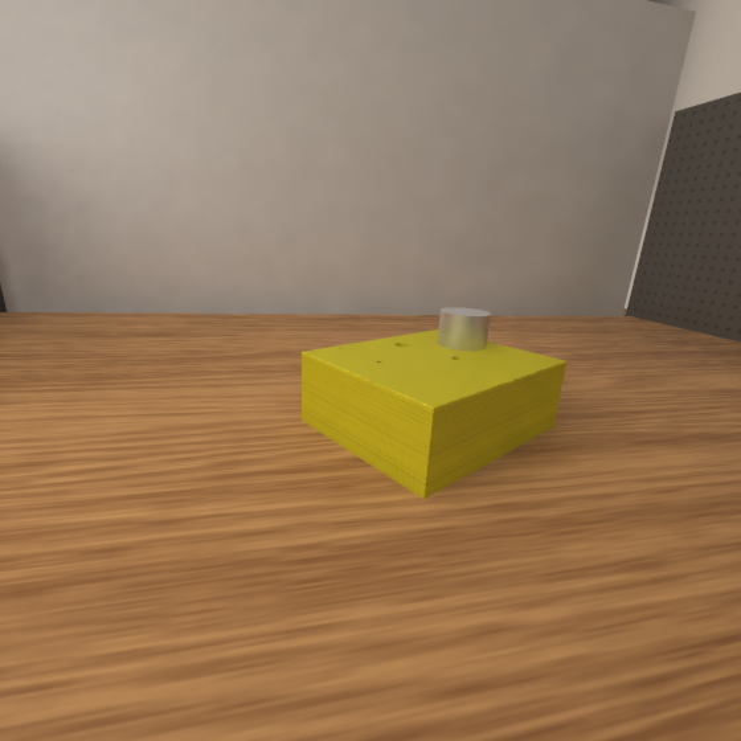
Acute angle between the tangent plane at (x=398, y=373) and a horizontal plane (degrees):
0
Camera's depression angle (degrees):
18
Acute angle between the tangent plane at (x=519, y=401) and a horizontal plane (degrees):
90
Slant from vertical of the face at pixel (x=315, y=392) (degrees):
0
